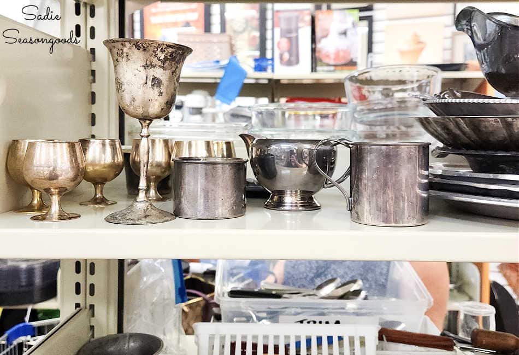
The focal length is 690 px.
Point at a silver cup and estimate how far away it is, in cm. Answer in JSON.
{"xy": [385, 182], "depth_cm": 60.4}
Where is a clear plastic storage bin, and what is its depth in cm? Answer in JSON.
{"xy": [318, 310], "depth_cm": 86.0}
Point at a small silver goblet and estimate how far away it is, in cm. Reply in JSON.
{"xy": [54, 174], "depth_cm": 61.3}
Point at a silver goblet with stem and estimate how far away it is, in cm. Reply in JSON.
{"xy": [145, 105], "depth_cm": 61.7}
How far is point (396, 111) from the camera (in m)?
1.08
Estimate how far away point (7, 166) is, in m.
0.65
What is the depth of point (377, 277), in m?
1.03
